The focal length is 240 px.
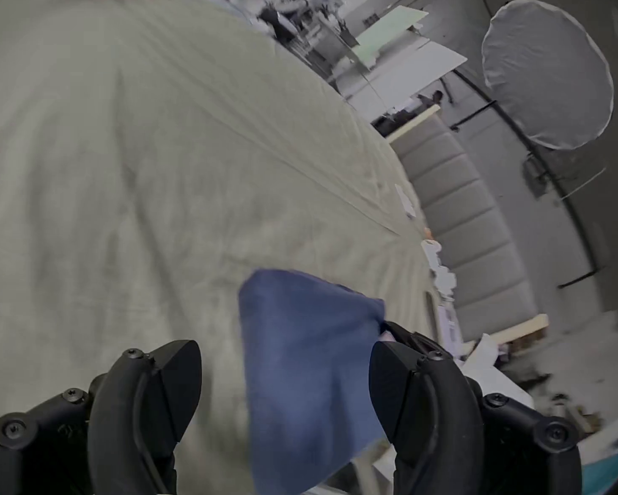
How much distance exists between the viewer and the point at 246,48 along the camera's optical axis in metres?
0.430

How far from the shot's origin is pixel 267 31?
81.83 inches

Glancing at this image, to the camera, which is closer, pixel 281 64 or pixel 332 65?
pixel 281 64

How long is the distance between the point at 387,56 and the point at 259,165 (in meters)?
4.122

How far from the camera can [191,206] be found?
0.585 ft

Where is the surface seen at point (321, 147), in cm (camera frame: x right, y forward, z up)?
(2.7, 45.2, 19.9)

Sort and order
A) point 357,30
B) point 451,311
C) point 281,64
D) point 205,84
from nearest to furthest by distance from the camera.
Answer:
point 205,84
point 281,64
point 451,311
point 357,30

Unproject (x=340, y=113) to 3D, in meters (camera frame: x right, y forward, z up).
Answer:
(0.116, 0.737, 0.453)

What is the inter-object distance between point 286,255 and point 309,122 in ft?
1.171

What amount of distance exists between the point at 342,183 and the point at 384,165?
0.495 metres

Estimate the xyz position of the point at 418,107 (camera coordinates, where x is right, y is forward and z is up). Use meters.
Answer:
(2.245, 3.987, 2.742)

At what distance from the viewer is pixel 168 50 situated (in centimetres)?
22.3

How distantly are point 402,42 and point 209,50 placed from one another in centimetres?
418.2

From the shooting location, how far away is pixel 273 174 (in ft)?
0.934

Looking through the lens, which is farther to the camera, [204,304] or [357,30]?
[357,30]

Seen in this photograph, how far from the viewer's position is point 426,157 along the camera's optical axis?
1087 millimetres

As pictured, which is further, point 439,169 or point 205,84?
point 439,169

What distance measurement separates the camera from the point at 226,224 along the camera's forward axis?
0.201m

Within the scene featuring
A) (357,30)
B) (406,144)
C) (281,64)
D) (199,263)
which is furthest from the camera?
(357,30)

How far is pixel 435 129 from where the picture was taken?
42.09 inches

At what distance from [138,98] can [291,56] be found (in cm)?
77.5

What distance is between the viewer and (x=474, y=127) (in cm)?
648.4

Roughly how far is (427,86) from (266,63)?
8.682ft
